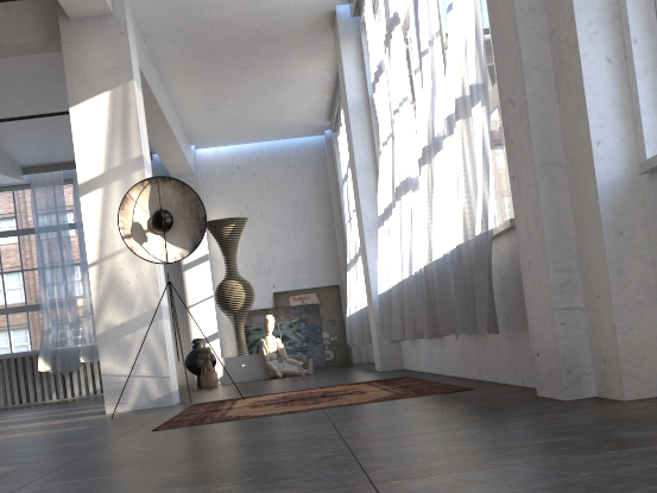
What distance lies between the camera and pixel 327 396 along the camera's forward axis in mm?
7076

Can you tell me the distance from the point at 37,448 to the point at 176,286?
12.6m

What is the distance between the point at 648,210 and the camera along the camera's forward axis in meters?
3.93

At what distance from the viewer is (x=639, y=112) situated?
391cm

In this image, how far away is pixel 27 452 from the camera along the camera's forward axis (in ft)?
17.4

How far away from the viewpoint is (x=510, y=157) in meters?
4.76

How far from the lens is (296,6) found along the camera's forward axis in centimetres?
1140

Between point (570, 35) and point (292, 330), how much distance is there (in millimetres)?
14091

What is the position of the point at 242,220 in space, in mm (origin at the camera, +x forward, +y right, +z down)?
(14994, -1211, -363)

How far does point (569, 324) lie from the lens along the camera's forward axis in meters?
4.27

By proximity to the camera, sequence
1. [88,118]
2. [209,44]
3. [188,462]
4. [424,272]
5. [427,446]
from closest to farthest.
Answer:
[427,446], [188,462], [424,272], [88,118], [209,44]

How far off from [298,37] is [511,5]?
825 centimetres

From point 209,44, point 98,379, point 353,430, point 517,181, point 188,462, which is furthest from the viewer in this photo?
point 98,379

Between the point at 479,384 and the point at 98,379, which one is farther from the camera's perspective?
the point at 98,379

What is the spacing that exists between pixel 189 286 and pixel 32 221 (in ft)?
9.63

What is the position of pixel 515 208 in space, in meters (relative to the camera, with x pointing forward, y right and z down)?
(4.77, 0.84, -0.17)

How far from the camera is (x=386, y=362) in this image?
11.3 meters

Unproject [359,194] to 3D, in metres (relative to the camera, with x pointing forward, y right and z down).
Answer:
(11.47, 0.34, -0.56)

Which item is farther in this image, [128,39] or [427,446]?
[128,39]

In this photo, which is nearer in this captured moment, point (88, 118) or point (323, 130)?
point (88, 118)

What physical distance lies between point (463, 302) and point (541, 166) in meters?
1.46

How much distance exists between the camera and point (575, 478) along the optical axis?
2177mm

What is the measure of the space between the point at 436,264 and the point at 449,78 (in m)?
1.21
